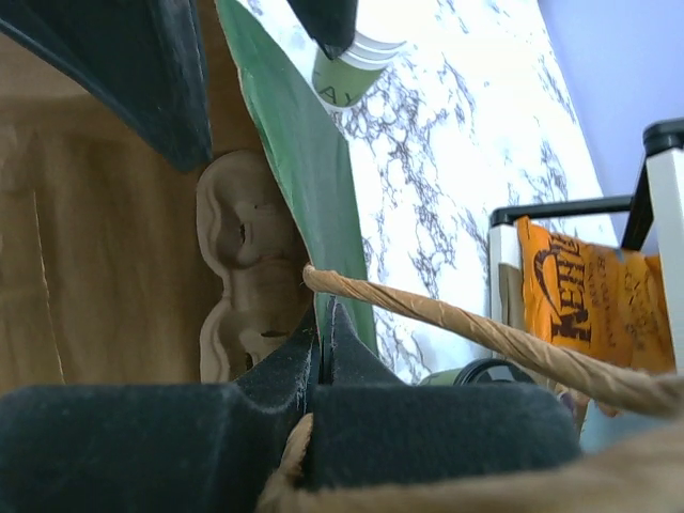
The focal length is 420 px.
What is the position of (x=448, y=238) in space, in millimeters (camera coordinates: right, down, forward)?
(127, -24, 517)

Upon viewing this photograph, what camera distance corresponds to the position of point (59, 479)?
0.030 m

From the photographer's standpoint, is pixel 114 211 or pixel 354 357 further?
pixel 114 211

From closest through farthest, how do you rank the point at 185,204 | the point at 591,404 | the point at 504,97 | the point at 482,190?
1. the point at 185,204
2. the point at 591,404
3. the point at 482,190
4. the point at 504,97

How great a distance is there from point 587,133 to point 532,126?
4.26 inches

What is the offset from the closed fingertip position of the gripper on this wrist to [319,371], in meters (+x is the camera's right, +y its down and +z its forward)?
(0.000, 0.005, -0.056)

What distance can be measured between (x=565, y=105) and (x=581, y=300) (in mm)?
356

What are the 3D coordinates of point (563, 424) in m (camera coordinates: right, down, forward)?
(0.017, 0.013, 0.032)

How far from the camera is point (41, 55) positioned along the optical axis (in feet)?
0.271

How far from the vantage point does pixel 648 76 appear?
22.09 inches

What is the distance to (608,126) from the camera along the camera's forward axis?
2.030 ft

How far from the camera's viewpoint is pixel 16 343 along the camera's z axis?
0.154m

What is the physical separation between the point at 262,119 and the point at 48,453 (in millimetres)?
94

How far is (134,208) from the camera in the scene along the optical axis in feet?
0.617

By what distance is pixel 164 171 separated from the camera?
0.198 m

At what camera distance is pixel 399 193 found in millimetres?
511

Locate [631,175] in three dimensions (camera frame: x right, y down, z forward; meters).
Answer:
(0.413, -0.119, 0.598)

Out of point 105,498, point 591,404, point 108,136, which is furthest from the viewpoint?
point 591,404

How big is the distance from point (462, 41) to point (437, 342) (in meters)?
0.443

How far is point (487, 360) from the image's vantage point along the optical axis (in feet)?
1.202

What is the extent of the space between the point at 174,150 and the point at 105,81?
19 mm

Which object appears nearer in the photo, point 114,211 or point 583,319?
point 114,211

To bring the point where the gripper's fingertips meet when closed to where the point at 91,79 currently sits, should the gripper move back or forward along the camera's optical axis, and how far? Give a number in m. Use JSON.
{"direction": "back", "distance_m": 0.062}

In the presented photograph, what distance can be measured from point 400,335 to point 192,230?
308 mm

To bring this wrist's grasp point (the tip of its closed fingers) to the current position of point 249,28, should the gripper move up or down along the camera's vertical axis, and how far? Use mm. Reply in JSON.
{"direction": "up", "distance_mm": 85}

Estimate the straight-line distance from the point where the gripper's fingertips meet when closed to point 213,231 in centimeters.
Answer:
8.9
